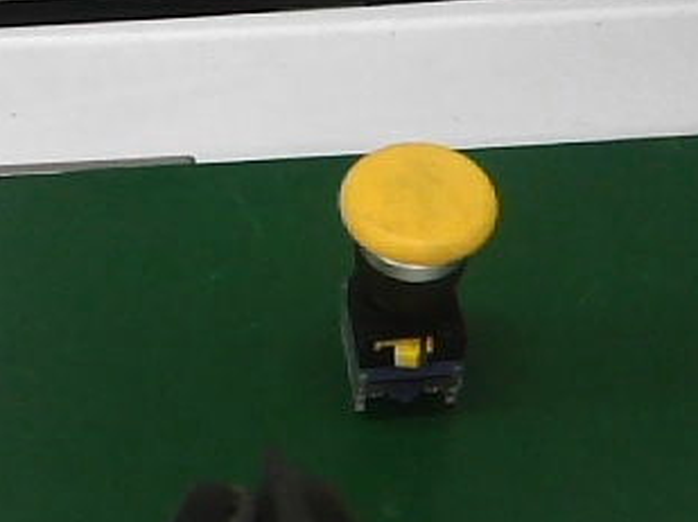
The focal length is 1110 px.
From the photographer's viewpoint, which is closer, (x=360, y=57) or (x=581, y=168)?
(x=581, y=168)

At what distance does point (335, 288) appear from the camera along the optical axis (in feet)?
1.140

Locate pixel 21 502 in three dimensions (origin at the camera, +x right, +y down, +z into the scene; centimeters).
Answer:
(-8.9, 6.6, 29.5)

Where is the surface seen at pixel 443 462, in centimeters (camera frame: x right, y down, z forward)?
(2.6, 5.5, 30.8)

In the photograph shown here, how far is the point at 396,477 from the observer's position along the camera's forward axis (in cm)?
30.5

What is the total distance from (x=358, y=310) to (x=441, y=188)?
1.73 inches

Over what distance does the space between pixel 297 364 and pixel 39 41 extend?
0.877 feet

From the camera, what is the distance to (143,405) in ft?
1.040

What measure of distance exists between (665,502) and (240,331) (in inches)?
5.04

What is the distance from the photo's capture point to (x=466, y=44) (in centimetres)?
52.6

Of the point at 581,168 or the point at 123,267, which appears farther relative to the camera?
the point at 581,168

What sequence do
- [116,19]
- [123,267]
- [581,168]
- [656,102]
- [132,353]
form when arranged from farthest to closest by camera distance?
[116,19]
[656,102]
[581,168]
[123,267]
[132,353]

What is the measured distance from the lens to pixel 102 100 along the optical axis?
495 millimetres

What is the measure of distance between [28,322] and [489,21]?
11.43 inches

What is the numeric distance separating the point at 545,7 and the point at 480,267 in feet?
0.757

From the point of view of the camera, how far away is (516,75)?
51.4cm

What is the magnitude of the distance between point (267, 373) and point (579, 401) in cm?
8.9

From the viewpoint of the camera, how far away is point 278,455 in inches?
12.12

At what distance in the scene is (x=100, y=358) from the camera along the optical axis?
0.328 m

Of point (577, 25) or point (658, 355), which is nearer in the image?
point (658, 355)

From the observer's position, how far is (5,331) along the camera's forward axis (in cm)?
33.2

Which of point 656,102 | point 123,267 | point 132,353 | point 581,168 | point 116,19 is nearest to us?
point 132,353

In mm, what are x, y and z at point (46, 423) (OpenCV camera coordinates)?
(-87, 47, 312)
